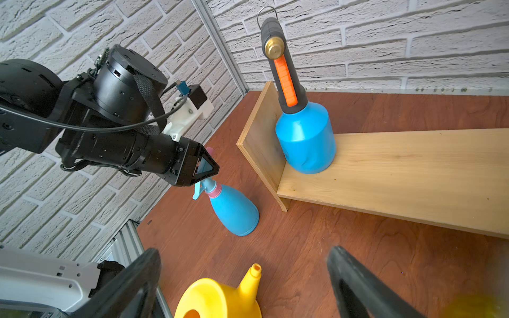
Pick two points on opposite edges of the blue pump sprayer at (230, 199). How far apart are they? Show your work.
Physical span ≈ 6.5 cm
Edge pixels: (217, 215), (238, 191)
Apparent span = √((238 − 217)² + (215 − 191)²) = 32 px
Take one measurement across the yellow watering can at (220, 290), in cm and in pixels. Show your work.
Physical span ≈ 11.2 cm
Edge pixels: (186, 290), (257, 290)
Apparent span = 257 − 186 = 71 px
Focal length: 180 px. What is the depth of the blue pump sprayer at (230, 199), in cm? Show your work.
Distance from the camera = focal length × physical span ÷ apparent span = 180 × 6.5 ÷ 32 = 36.6 cm
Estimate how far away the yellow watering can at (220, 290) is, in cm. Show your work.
Distance from the camera = focal length × physical span ÷ apparent span = 180 × 11.2 ÷ 71 = 28.4 cm
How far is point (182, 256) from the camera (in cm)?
48.1
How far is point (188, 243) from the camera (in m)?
0.498
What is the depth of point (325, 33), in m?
0.486
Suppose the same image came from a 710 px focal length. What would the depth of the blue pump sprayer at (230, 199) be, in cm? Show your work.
Distance from the camera = focal length × physical span ÷ apparent span = 710 × 6.5 ÷ 32 = 144.2 cm
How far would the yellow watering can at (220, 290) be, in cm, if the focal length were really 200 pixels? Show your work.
Distance from the camera = focal length × physical span ÷ apparent span = 200 × 11.2 ÷ 71 = 31.5 cm
